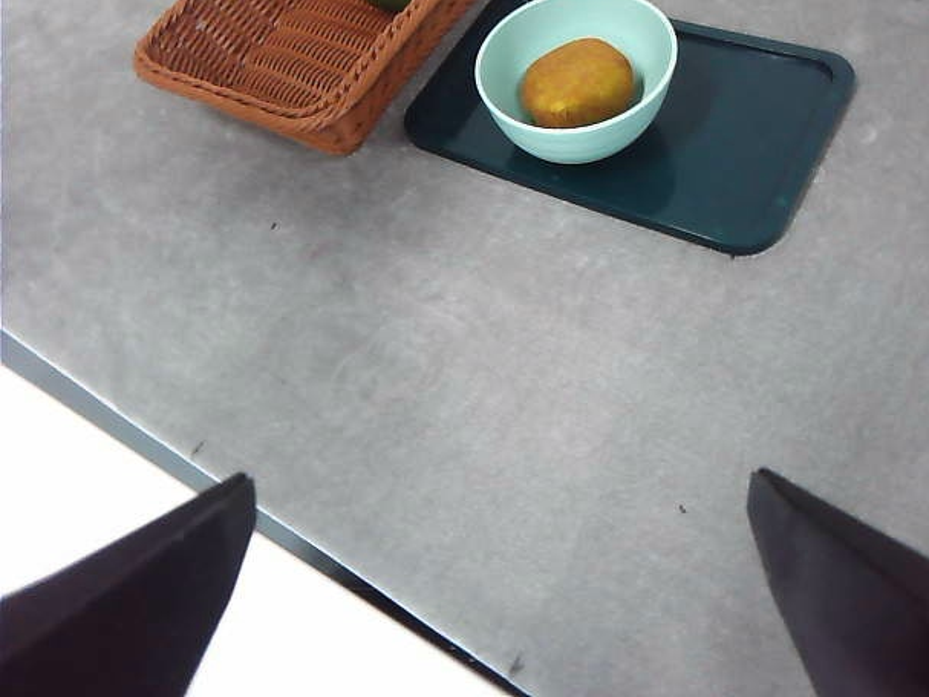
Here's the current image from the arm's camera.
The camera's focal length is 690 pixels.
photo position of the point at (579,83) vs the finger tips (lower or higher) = higher
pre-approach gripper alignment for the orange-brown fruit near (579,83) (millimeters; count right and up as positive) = +47, +58
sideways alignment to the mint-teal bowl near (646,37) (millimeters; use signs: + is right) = +89
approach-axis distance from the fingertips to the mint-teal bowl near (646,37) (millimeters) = 358
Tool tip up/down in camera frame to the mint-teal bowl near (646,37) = up
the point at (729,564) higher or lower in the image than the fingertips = lower
